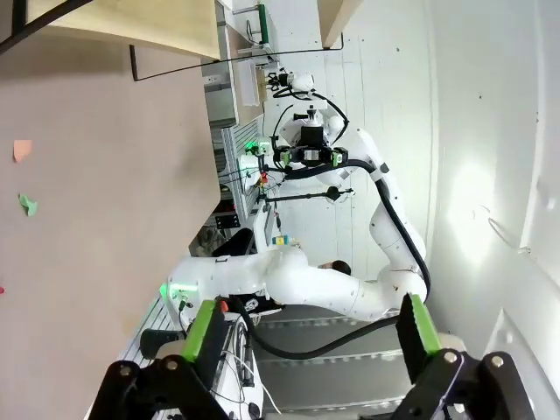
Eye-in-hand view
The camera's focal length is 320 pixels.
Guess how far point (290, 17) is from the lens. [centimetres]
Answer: ~280.7 centimetres
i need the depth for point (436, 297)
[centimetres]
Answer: ~342.8 centimetres
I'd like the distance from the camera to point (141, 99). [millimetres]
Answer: ~510 millimetres
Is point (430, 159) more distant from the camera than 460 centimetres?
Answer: No
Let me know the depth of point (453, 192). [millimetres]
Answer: ~2883 millimetres
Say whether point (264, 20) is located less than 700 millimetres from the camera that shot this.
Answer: No
